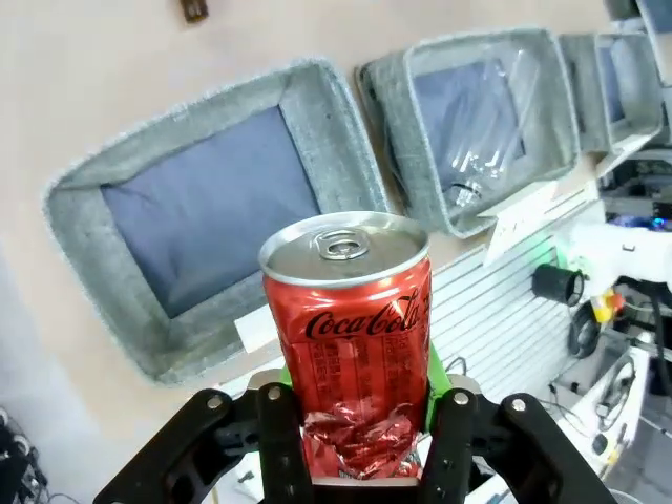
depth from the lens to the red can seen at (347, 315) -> About 0.098 m from the camera.
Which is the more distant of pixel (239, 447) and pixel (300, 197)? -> Pixel (300, 197).
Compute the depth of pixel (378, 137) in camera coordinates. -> It's roughly 0.439 m from the lens.
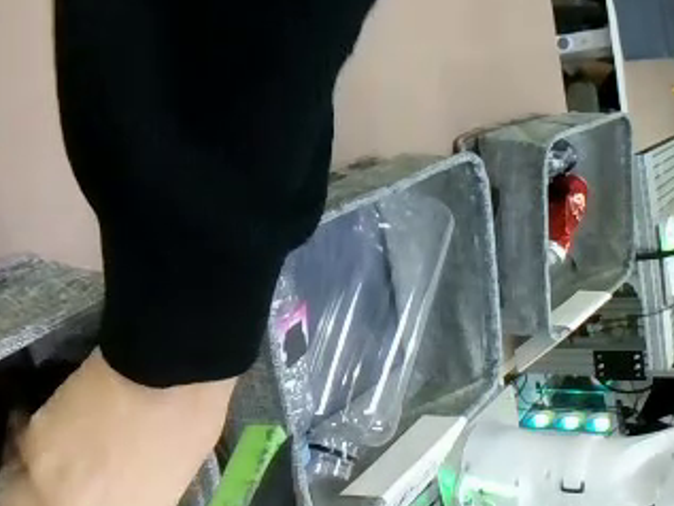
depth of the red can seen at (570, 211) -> About 0.895 m from the camera.
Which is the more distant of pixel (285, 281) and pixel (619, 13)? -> Pixel (619, 13).
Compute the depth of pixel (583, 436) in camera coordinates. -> It's roughly 0.997 m from the lens.
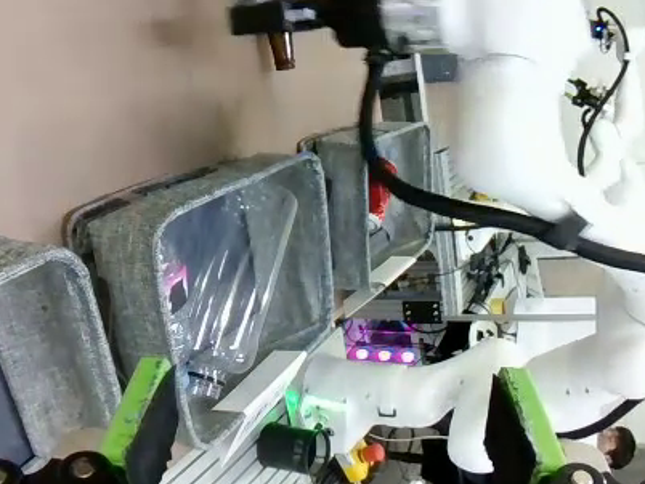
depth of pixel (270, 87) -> About 0.740 m from the camera.
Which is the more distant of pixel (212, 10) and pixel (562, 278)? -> Pixel (562, 278).
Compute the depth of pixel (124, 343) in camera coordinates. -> It's roughly 0.462 m from the lens.
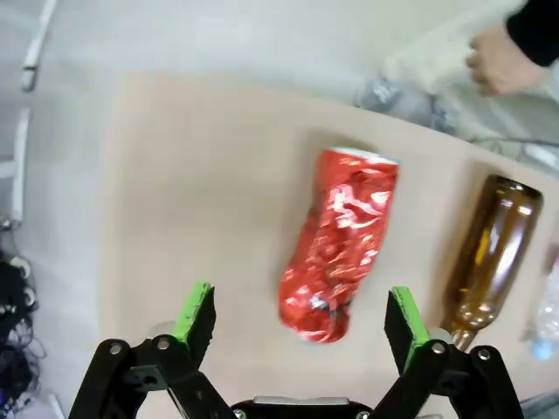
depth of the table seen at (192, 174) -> About 0.218 m from the camera.
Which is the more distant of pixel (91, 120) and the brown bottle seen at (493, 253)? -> Pixel (91, 120).
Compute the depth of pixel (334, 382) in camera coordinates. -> It's roughly 0.271 m from the lens.
